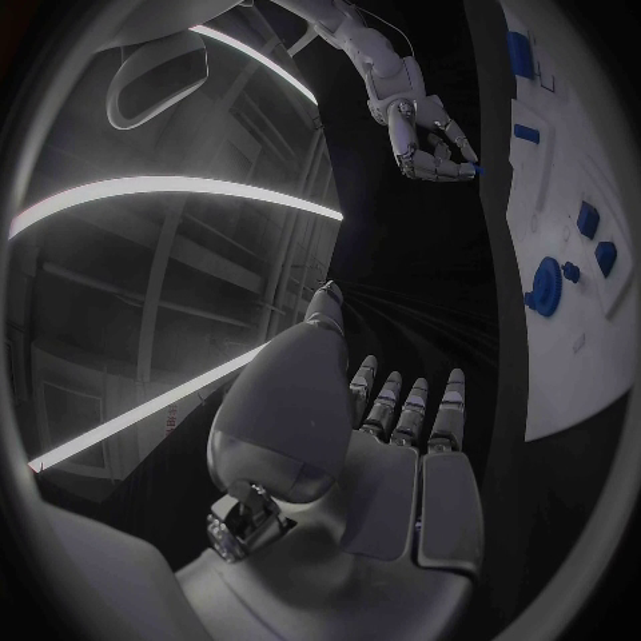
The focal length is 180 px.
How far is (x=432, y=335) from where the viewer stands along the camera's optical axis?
3.219 ft

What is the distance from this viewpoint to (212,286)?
209.9 cm

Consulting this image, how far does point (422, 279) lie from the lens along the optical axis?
1.177 m

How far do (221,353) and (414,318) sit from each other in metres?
2.452

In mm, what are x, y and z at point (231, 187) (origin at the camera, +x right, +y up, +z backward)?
(-823, 967, -1356)

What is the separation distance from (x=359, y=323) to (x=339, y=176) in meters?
1.173

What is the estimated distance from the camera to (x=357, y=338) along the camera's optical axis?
51.23 inches

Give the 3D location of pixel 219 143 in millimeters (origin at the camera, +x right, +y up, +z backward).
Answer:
(-1381, 1907, -1758)

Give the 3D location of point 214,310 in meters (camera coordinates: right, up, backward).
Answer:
(-1.435, 0.116, -2.159)

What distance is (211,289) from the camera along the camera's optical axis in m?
2.093

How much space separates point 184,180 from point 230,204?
3.678 feet

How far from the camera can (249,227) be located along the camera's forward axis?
2317 mm

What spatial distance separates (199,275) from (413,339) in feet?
7.732

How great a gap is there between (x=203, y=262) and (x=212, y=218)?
1.648 ft

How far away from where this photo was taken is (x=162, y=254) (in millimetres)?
1466

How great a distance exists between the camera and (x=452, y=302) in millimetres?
990

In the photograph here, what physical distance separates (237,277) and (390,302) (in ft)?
6.267

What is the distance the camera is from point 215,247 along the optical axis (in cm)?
205.1
